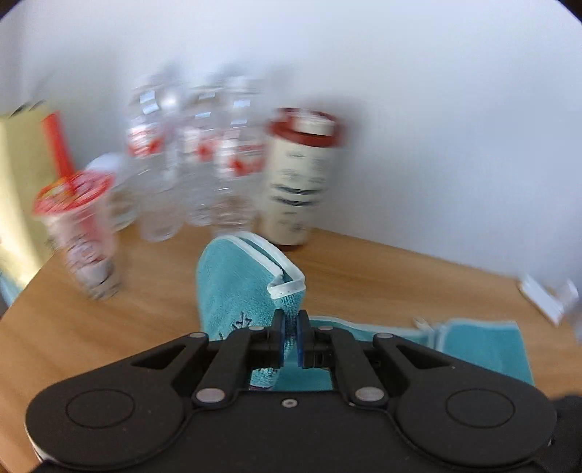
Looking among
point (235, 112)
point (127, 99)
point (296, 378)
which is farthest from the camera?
point (127, 99)

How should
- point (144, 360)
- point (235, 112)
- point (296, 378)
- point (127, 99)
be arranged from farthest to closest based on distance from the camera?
point (127, 99) → point (235, 112) → point (296, 378) → point (144, 360)

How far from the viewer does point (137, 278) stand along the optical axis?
11.98 inches

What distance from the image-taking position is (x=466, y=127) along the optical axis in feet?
1.005

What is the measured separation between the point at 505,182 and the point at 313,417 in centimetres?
48.1

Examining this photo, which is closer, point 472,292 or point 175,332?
point 175,332

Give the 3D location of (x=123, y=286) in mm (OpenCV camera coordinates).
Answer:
(-207, 50, 288)

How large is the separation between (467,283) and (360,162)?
0.941 feet

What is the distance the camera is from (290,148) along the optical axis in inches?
11.49

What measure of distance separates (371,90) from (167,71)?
300 mm

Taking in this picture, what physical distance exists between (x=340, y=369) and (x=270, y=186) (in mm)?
295

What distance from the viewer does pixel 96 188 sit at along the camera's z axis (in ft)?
0.686

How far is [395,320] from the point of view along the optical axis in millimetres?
322

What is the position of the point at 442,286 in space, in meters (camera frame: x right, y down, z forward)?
(0.245, 0.066, 0.386)

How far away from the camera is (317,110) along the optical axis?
1.104 ft

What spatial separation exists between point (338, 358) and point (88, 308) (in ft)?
1.024

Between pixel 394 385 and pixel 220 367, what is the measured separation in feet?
0.170

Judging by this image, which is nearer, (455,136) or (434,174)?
(455,136)

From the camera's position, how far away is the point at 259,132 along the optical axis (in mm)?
309

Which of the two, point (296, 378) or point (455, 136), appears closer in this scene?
point (296, 378)

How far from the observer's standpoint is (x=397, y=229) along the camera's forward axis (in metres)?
0.431

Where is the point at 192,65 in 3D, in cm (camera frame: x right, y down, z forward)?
(-14.3, -26.2, 31.1)

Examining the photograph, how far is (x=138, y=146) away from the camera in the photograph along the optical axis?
331 mm
